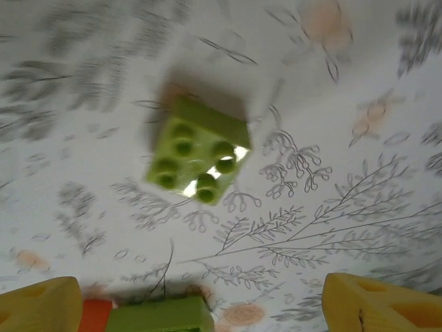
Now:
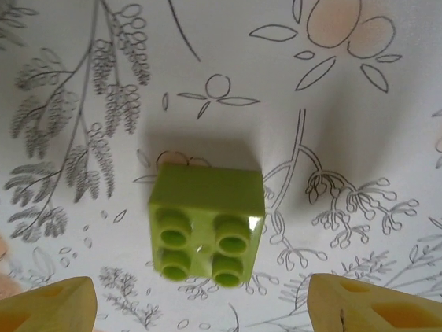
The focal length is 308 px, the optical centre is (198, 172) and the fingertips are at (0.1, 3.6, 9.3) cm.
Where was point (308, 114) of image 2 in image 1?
[284, 84]
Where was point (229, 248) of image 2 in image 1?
[219, 168]
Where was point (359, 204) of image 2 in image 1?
[295, 163]
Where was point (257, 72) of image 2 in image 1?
[262, 41]
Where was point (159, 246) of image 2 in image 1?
[162, 156]
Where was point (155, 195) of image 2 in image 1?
[177, 113]
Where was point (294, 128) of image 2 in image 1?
[272, 91]
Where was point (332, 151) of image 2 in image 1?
[291, 116]
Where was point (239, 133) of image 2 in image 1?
[235, 84]
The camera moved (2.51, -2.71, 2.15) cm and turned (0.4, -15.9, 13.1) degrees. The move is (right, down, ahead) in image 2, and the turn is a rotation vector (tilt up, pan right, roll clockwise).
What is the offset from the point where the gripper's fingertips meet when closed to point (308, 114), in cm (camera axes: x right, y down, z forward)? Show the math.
Match in image 1: (284, 84)
Lens distortion: small
Corrected for the turn = (284, 84) rotated by (-0.4, 15.9, -13.1) degrees = (359, 46)
Parallax in y = 46 - 114 = -68 px
Pixels from centre = 46 - 172 = -126 px
Depth = (focal length * move down - pixels from centre * move ahead) / parallax = (308 * (-2.71) - (-126) * 2.15) / (-68) = (-834.68 - (-270.9)) / (-68) = -563.78 / (-68) = 8.3 cm
Right of the camera = (x - centre x) * depth / focal length = (308 - 198) * 8.3 / 308 = 3.0 cm
Down from the camera = (y - centre y) * depth / focal length = (114 - 172) * 8.3 / 308 = -1.6 cm
Offset = (right, down, depth) - fingertips = (3.0, -1.6, 8.3) - (0.1, 3.6, 9.3) = (2.9, -5.2, -1.0) cm
Would the fingertips close on that exact spot? no
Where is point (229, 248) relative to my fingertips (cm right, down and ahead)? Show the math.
Match in image 1: (219, 168)
Lens distortion: small
Corrected for the turn = (219, 168) rotated by (-0.4, 15.9, -13.1) degrees = (307, 155)
Parallax in y = 155 - 248 = -93 px
Pixels from centre = 155 - 172 = -17 px
Depth = (focal length * move down - pixels from centre * move ahead) / parallax = (308 * (-2.71) - (-17) * 2.15) / (-93) = (-834.68 - (-36.55)) / (-93) = -798.13 / (-93) = 8.6 cm
Right of the camera = (x - centre x) * depth / focal length = (229 - 198) * 8.6 / 308 = 0.9 cm
Down from the camera = (y - centre y) * depth / focal length = (248 - 172) * 8.6 / 308 = 2.1 cm
Offset = (right, down, depth) - fingertips = (0.9, 2.1, 8.6) - (0.1, 3.6, 9.3) = (0.8, -1.5, -0.7) cm
Would the fingertips close on that exact spot? maybe
